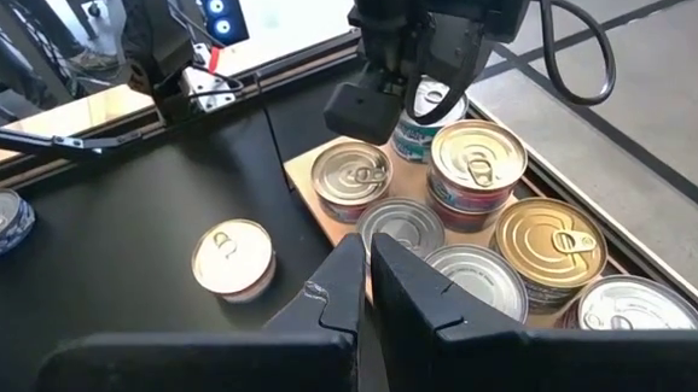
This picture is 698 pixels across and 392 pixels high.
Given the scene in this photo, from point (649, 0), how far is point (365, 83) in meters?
2.619

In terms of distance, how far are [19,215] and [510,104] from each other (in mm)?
1761

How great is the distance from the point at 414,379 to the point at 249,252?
368 mm

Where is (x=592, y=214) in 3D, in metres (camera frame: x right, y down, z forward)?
(0.280, 0.021, 0.460)

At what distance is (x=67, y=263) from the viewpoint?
47.4 centimetres

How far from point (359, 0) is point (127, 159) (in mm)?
451

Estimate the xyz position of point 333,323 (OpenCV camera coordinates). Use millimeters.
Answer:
(-2, 20, 61)

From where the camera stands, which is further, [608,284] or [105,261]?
[105,261]

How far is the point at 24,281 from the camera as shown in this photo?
0.461 m

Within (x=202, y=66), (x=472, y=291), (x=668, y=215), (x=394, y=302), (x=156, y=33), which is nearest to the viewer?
(x=394, y=302)

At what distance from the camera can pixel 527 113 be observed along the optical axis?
67.72 inches

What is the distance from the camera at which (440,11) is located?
0.268 metres

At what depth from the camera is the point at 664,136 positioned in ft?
5.296

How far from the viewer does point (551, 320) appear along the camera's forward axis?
1.161 feet

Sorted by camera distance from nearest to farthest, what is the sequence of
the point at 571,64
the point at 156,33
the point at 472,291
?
the point at 472,291
the point at 156,33
the point at 571,64

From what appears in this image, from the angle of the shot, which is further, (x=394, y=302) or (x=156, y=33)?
(x=156, y=33)

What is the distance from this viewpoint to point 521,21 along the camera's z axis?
0.828ft

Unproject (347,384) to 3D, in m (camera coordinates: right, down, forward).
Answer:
(0.000, 0.017, 0.036)

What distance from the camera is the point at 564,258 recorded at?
0.331 m

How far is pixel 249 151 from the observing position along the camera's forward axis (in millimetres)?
569

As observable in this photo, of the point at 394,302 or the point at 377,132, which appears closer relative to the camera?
the point at 394,302

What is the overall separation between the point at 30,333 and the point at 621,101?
2105 mm

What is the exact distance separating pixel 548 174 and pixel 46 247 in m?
0.642
